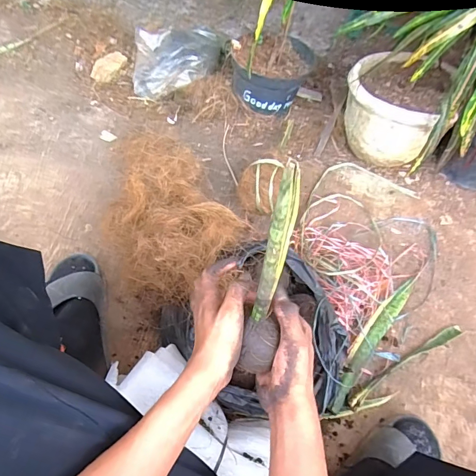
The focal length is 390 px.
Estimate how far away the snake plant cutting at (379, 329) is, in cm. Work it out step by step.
Edge pixels: (414, 279), (322, 417)
Actual size ≈ 28.4 cm
Apparent size = √((414 − 322)² + (417 − 279)²) = 166 px
Distance = focal length × actual size ÷ apparent size = 390 × 28.4 ÷ 166 = 66.7 cm
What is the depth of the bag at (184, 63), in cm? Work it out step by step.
Edge pixels: (134, 60), (219, 60)
Actual size ≈ 20.6 cm
Apparent size = 219 − 134 = 85 px
Distance = focal length × actual size ÷ apparent size = 390 × 20.6 ÷ 85 = 94.5 cm
